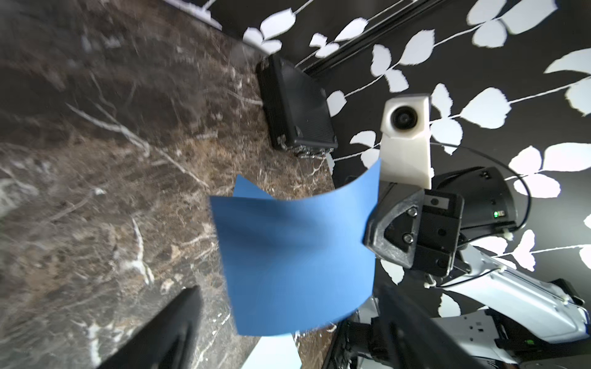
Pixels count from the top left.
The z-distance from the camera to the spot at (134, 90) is 262 millimeters.
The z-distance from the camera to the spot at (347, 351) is 520 millimeters.
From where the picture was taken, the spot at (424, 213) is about 176 millimeters away.
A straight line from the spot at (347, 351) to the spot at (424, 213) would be 515 millimeters long.
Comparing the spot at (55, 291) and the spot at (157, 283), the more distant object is the spot at (157, 283).
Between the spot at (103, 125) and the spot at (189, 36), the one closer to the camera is the spot at (103, 125).
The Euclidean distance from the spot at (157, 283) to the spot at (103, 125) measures 176 millimeters.
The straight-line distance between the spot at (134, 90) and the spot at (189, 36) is 158 millimeters.
